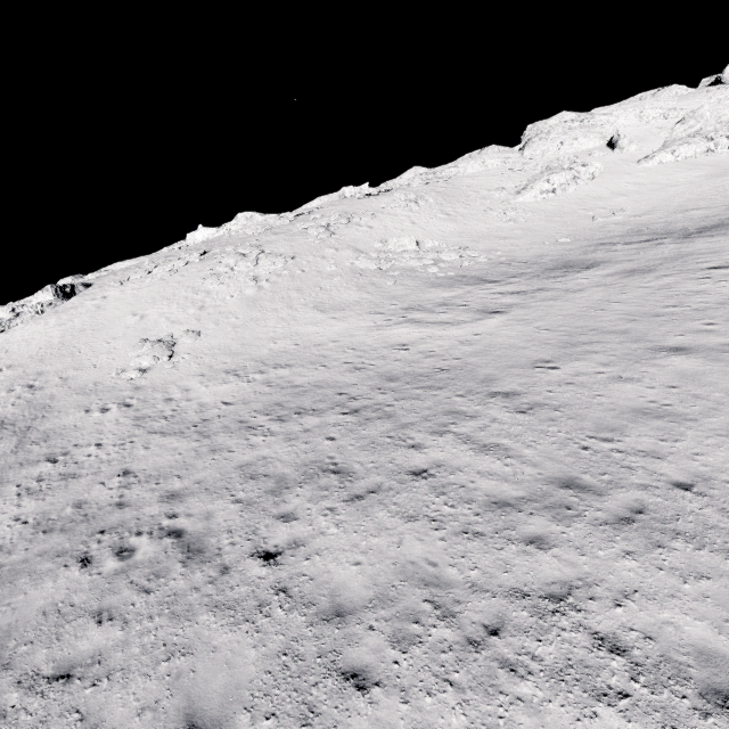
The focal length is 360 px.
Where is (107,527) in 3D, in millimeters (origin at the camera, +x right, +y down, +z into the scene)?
(-7322, 4660, 10391)

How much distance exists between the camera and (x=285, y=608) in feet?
23.2

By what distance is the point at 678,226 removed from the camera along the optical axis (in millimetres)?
28734

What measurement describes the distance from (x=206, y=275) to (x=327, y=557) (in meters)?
30.3

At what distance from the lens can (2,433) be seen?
1766 centimetres

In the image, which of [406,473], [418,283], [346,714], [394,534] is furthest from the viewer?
[418,283]

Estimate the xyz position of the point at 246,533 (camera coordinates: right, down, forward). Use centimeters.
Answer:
(-293, 420, 905)

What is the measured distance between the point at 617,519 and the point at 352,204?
43663 millimetres

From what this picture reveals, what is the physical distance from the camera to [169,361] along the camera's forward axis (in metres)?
21.9

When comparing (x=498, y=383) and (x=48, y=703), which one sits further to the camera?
(x=498, y=383)

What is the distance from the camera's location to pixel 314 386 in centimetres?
1605

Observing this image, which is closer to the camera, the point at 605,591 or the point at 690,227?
the point at 605,591

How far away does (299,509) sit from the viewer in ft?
31.0

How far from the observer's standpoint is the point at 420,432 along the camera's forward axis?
11406 mm

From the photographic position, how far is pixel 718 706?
486cm

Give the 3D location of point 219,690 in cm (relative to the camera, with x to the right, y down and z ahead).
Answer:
(-238, 535, 598)

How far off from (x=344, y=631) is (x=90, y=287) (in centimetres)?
4312

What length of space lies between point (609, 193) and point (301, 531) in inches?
1852

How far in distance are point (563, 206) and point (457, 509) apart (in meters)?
40.9

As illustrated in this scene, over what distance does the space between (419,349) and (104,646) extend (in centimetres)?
1418

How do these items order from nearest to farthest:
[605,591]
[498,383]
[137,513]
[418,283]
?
[605,591], [137,513], [498,383], [418,283]

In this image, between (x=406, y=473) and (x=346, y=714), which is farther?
(x=406, y=473)

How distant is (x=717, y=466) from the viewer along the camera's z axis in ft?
27.2
